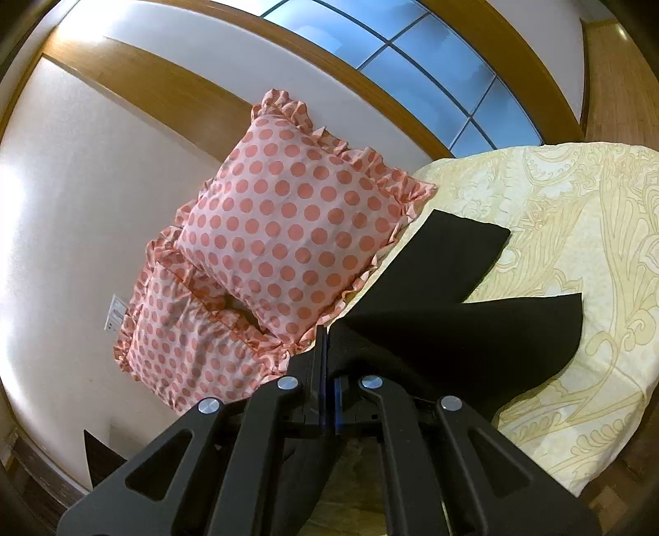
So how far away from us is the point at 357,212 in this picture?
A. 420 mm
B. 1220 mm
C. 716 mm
A
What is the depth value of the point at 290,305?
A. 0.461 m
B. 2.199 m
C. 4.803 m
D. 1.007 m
A
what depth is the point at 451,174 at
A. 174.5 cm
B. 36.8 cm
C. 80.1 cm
B
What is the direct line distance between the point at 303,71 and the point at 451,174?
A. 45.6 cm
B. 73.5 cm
A
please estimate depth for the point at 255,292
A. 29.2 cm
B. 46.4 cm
B
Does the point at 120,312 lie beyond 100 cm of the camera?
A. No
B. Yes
A
